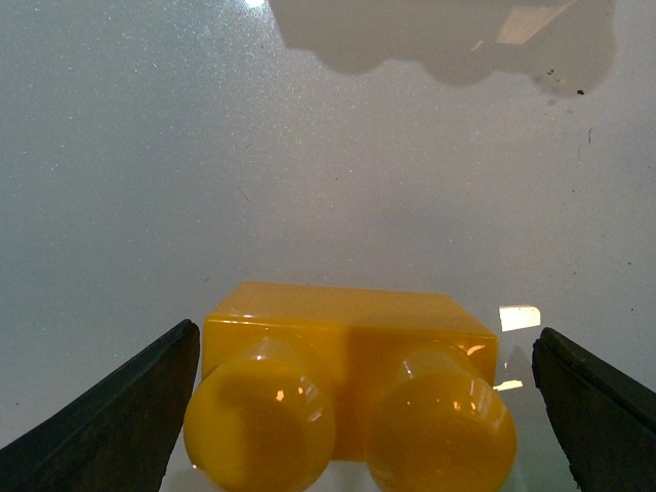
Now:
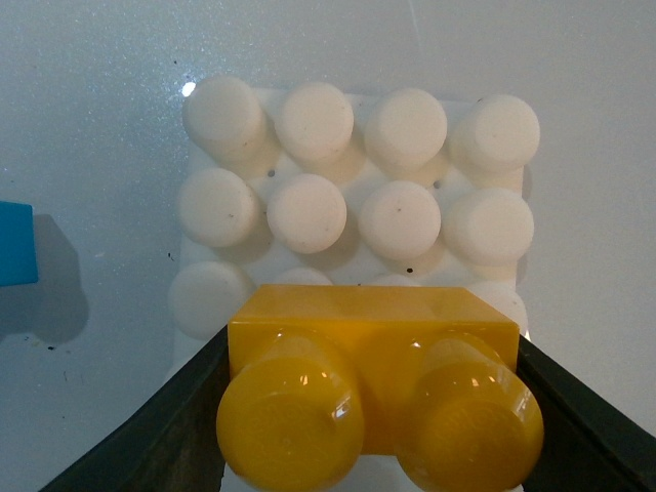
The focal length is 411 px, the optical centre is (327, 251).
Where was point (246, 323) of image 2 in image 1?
moved
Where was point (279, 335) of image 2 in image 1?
moved
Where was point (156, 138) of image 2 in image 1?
out of view
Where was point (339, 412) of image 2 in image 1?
moved
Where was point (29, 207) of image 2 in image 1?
out of view
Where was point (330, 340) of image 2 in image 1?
moved
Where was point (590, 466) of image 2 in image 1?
on the gripper
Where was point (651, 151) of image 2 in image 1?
out of view
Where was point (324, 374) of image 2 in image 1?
moved
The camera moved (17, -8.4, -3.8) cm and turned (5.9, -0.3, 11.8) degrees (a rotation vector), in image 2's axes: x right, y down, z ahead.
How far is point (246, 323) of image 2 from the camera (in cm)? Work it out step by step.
In image 1: it moved, so can't triangulate
Estimated depth ≈ 8.2 cm
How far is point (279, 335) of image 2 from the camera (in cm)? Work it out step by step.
In image 1: it moved, so can't triangulate
Estimated depth ≈ 8.2 cm
